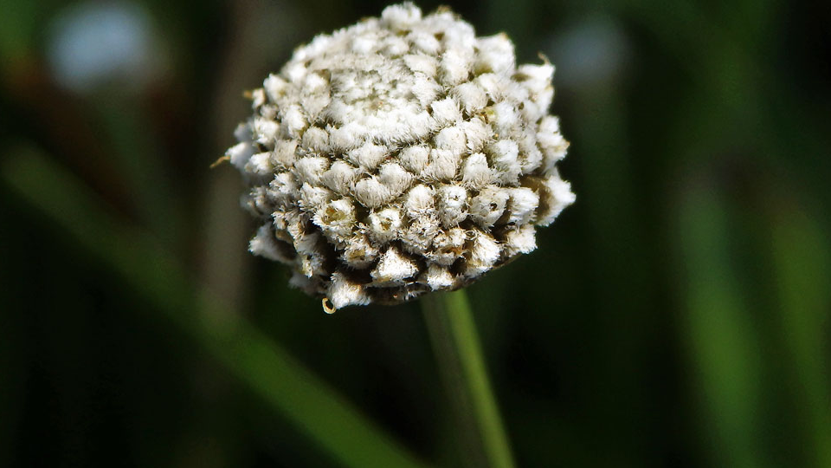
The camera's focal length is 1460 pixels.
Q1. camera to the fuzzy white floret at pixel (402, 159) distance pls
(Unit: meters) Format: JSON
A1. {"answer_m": 0.054}

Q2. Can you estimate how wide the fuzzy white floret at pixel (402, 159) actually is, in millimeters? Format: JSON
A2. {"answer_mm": 12}

